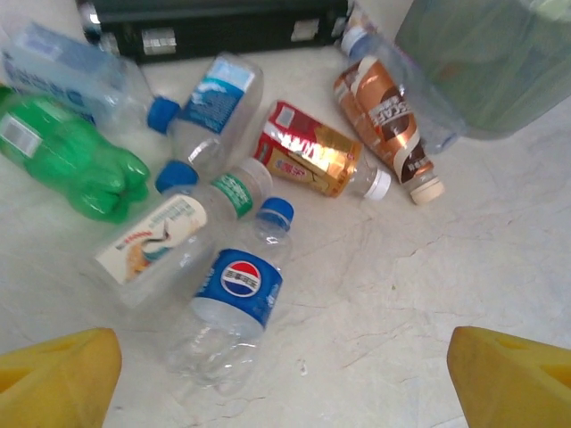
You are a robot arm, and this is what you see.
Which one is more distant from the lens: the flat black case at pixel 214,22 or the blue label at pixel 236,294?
The flat black case
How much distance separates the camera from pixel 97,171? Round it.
25 centimeters
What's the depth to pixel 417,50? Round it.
41 centimeters
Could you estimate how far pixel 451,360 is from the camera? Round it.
9 centimeters
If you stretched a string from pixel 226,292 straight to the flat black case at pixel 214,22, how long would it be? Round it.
28 centimeters
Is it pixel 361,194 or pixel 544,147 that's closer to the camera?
Pixel 361,194
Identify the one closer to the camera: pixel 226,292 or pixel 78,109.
Pixel 226,292
